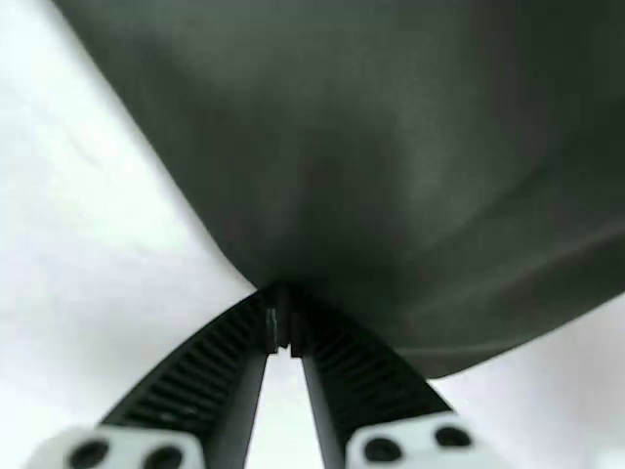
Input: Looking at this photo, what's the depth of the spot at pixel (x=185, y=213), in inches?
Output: ~4.7 inches
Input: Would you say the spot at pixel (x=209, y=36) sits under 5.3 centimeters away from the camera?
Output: No
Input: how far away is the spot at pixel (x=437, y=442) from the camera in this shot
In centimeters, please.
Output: ~7.6 centimeters
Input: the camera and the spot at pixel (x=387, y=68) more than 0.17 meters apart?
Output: No
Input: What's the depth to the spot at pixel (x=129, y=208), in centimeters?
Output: ~12.0 centimeters
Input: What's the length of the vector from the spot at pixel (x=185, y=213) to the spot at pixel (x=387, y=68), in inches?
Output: ~2.5 inches
